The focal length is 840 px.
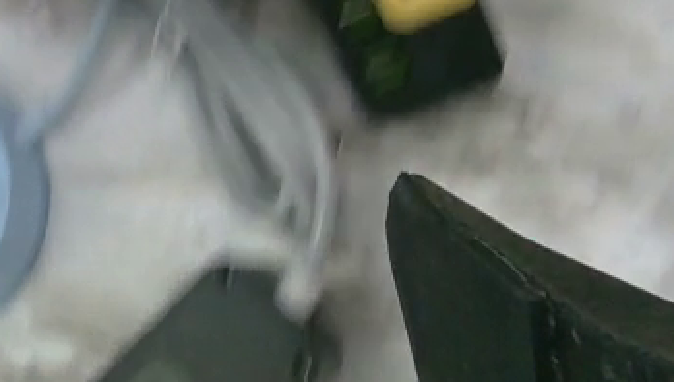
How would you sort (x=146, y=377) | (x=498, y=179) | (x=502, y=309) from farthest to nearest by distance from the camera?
1. (x=498, y=179)
2. (x=146, y=377)
3. (x=502, y=309)

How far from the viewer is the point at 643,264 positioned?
0.955ft

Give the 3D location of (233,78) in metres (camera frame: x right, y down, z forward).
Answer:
(-0.037, -0.039, 0.293)

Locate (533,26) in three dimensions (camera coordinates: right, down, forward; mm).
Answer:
(68, -58, 306)

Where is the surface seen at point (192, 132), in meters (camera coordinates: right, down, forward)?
(-0.057, -0.023, 0.327)

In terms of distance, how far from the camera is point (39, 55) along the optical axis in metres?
0.35

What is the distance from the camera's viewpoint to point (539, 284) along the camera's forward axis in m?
0.10

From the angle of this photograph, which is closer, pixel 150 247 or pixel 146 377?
pixel 146 377

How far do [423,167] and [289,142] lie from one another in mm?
50

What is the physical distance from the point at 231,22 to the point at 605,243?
146mm

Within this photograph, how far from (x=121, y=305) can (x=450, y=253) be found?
0.757 ft

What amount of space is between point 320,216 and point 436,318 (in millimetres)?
165

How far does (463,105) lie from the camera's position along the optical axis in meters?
0.31

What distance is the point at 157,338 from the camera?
0.28 m

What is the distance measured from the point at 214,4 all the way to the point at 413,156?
90 millimetres

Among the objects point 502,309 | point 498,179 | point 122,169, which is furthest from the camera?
point 122,169

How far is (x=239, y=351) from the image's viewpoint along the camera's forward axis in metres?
0.27

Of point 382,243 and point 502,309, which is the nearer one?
point 502,309

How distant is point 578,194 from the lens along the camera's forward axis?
0.30m

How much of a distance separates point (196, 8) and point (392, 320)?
5.12 inches

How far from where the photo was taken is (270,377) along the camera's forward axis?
10.68 inches

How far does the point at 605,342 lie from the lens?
8.2 centimetres
